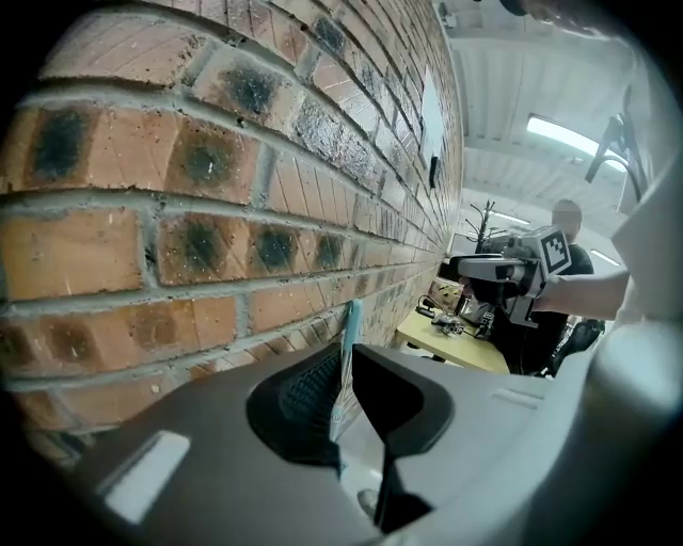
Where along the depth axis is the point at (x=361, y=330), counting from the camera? 14.6 inches
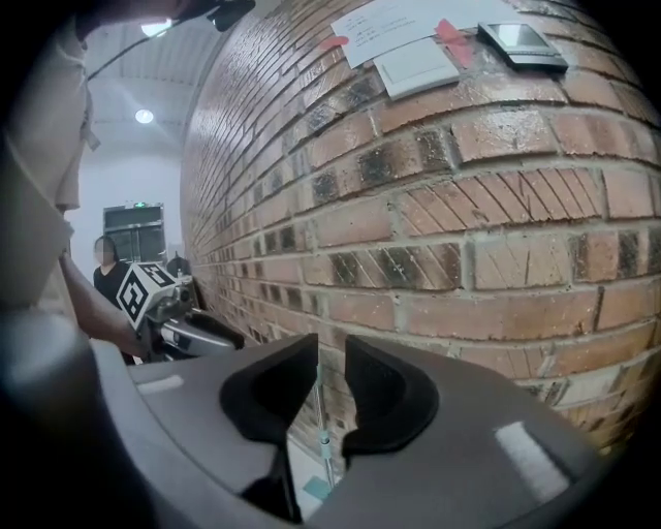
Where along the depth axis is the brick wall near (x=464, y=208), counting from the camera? 4.8 inches
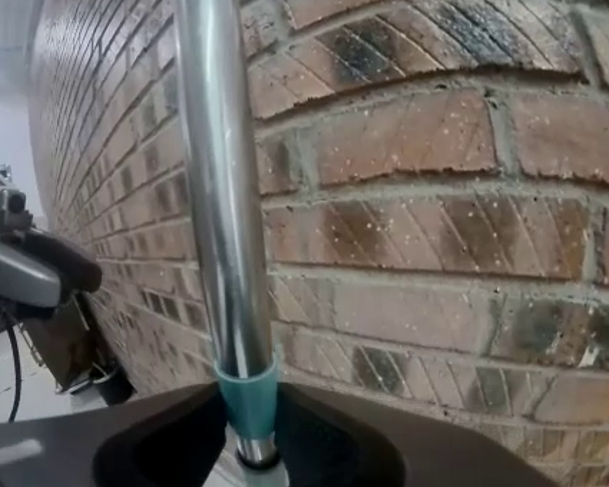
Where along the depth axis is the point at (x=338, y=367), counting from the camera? 7.5 inches
